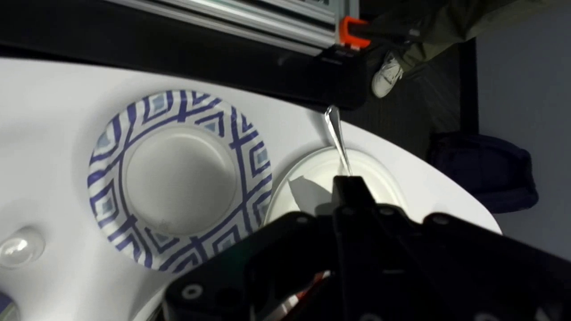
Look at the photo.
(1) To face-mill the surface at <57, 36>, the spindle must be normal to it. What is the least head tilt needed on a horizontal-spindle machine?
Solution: 90 deg.
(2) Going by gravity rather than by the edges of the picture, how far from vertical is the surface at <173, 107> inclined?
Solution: 28 deg.
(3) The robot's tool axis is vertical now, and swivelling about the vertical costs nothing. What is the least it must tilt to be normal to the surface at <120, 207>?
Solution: 64 deg.
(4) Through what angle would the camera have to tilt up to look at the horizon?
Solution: 60 deg.
